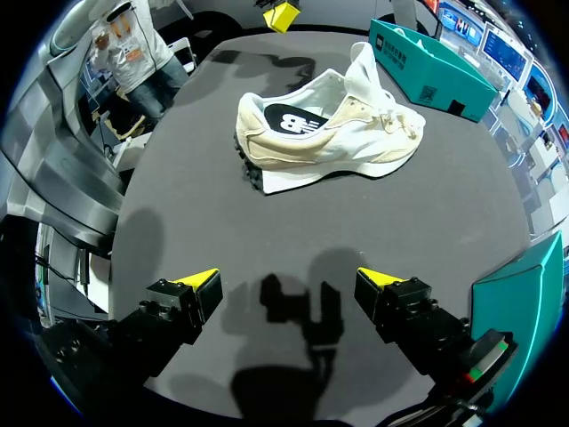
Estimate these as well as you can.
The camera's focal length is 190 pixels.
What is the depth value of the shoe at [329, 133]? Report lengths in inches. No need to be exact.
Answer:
7 in.
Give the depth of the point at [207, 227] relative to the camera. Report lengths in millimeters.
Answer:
237 mm.
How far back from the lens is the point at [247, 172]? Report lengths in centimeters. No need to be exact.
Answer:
25 cm.
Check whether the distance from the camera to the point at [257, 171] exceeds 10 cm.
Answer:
Yes.
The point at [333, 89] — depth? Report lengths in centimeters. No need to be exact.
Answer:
20 cm.
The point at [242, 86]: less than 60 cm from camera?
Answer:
Yes.
